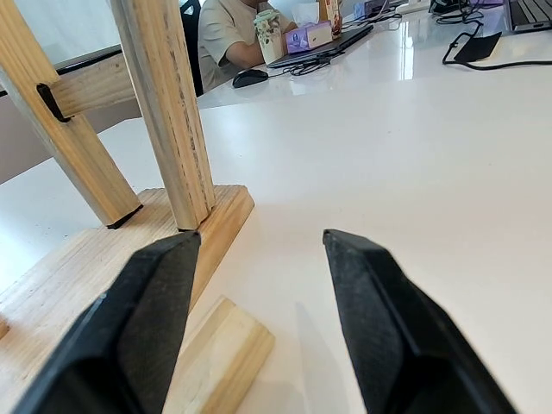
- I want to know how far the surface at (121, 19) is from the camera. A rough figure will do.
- 13 centimetres
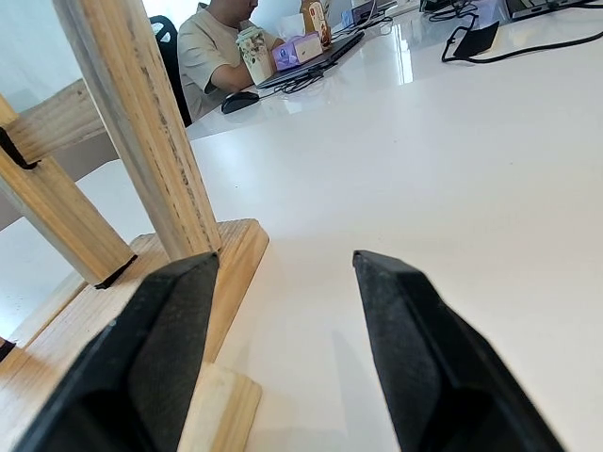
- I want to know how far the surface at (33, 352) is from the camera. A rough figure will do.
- 19 centimetres
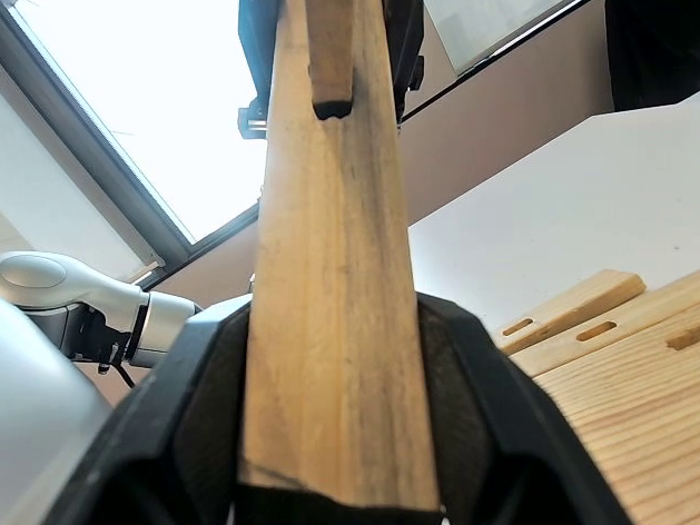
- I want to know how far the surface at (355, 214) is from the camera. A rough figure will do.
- 10 centimetres
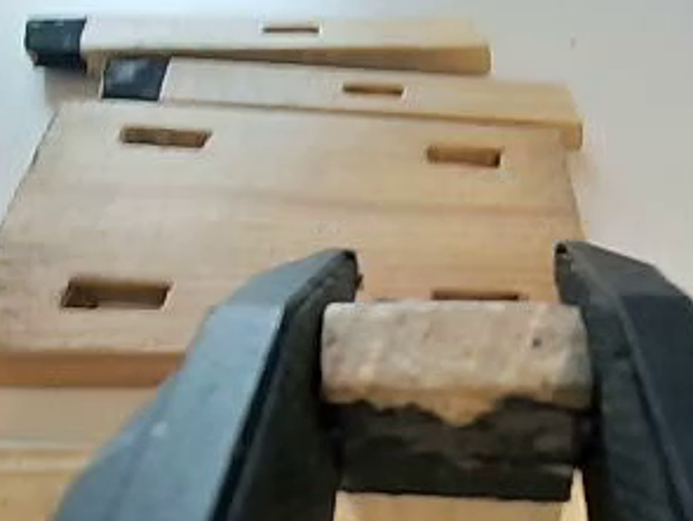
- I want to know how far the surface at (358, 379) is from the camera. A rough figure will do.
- 8 centimetres
